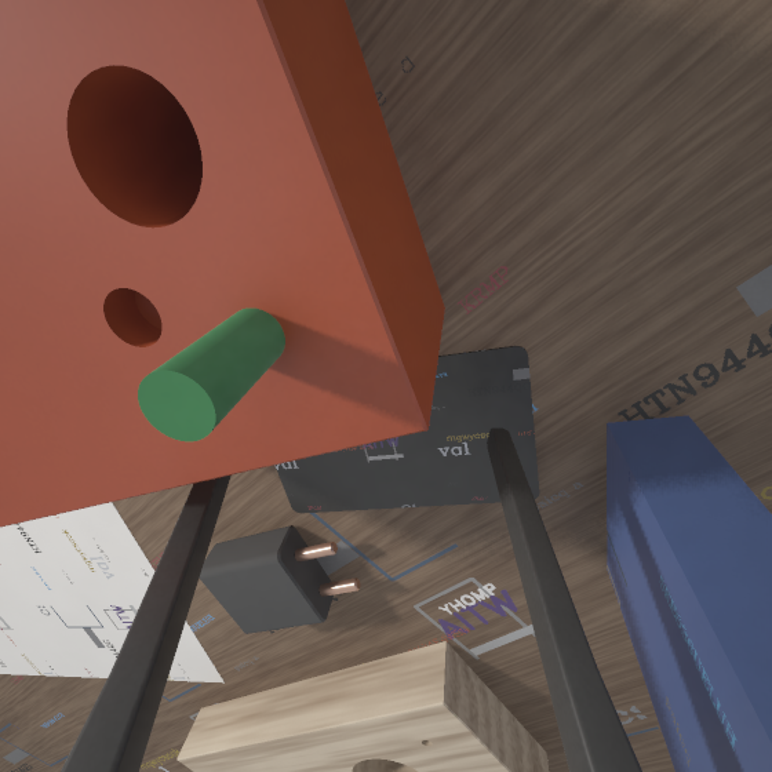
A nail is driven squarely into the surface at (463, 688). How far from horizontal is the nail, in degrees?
0°

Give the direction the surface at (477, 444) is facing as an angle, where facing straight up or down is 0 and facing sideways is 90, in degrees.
0°

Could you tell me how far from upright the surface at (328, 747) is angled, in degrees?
90°

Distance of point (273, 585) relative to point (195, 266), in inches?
5 in

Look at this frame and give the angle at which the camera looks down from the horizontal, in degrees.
61°

